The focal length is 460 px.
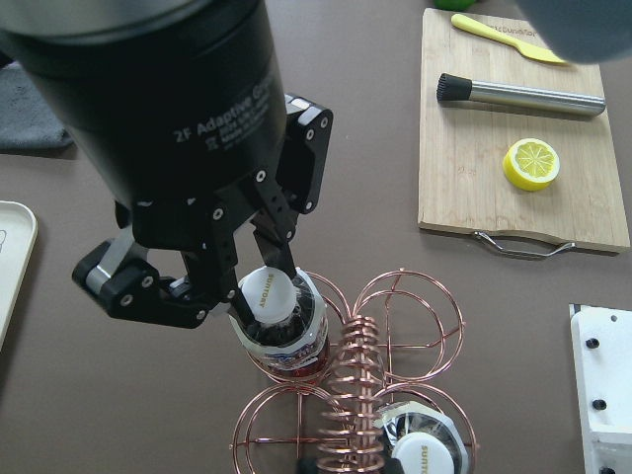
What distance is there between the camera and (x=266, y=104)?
161 millimetres

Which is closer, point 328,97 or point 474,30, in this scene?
point 328,97

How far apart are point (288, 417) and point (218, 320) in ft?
0.384

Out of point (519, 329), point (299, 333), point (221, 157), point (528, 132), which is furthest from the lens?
point (528, 132)

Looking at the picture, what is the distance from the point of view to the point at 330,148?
55.0 centimetres

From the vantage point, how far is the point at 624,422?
44.0cm

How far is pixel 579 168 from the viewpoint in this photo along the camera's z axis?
54.6 cm

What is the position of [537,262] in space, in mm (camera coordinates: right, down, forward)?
(246, 25, 512)

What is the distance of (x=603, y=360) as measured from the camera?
1.513ft

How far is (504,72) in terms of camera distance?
0.600 m

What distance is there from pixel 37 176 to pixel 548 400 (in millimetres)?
594

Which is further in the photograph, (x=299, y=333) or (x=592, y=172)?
(x=592, y=172)

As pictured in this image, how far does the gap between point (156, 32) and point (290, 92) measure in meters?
0.475

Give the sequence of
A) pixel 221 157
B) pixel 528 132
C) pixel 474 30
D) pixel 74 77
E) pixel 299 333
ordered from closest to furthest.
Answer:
pixel 74 77
pixel 221 157
pixel 299 333
pixel 528 132
pixel 474 30

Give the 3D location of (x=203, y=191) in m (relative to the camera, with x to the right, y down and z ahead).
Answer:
(-0.041, -0.018, 0.168)

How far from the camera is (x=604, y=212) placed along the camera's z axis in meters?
0.525

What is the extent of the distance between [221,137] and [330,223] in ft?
1.193

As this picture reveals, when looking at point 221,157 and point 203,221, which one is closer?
point 221,157

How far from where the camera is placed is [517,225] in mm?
510

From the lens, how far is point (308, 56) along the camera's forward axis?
0.601 metres

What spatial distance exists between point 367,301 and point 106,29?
0.397 metres

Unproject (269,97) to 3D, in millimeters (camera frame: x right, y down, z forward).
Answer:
(-17, -50, 161)

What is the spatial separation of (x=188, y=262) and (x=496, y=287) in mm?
384
